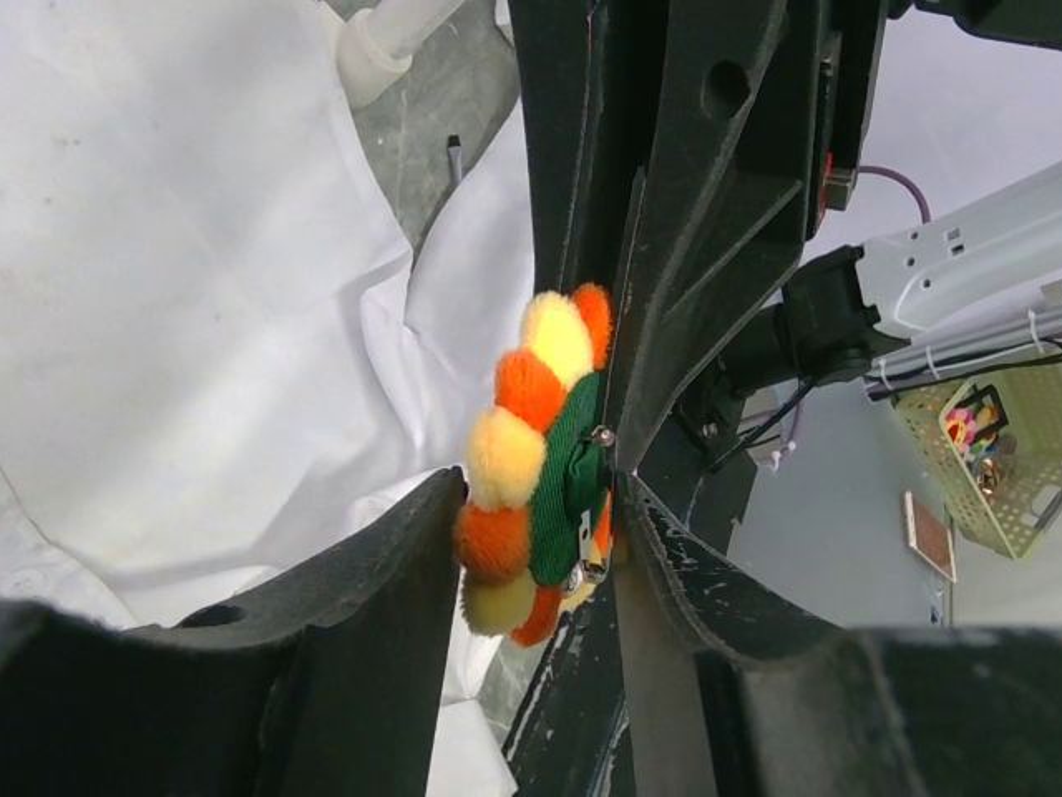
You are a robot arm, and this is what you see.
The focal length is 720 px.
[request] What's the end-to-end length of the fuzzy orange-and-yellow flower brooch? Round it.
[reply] About 0.06m.
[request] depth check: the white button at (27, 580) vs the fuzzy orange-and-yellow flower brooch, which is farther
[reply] The white button.
